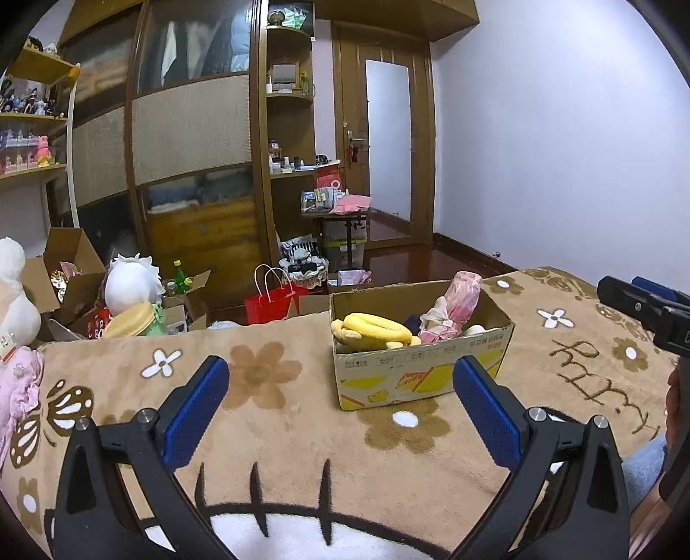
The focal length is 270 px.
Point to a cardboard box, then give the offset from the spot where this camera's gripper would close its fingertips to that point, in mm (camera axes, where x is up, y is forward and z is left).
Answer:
(425, 376), offset (-87, 183, -108)

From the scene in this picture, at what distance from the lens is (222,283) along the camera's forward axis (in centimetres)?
141.7

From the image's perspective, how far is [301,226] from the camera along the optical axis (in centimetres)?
160.7

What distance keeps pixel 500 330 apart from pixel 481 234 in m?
1.851

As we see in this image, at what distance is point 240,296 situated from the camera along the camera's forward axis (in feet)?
4.849

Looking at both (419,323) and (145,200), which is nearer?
(419,323)

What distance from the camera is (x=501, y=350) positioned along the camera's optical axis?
0.315 meters

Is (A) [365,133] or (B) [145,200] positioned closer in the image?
(B) [145,200]

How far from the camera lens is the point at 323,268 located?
140.7 centimetres

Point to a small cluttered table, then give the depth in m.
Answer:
(341,211), 1.237 m

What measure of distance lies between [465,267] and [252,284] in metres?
1.565

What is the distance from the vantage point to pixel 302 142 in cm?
141.4

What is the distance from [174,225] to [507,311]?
148.9 cm

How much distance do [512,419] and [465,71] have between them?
2.380m

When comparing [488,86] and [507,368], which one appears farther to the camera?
[488,86]

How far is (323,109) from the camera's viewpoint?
1657 mm

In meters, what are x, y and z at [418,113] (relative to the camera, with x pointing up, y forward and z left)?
(1.437, 1.878, -0.656)

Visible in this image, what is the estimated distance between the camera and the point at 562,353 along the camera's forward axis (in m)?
0.351

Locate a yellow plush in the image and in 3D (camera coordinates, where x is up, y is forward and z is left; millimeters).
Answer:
[373, 330], at (-55, 295, -36)

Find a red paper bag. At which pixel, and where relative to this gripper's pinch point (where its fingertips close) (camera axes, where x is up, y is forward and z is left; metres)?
(274, 302), offset (-0.039, 0.792, 0.236)

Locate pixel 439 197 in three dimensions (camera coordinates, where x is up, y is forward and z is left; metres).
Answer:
(0.770, 2.241, -0.898)

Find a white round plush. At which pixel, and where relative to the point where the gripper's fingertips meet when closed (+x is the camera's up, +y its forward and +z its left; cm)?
(132, 284), offset (2.3, 54.2, 68.4)

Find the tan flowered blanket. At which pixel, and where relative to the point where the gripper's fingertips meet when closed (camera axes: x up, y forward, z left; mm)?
[280,414], offset (-147, 194, 82)
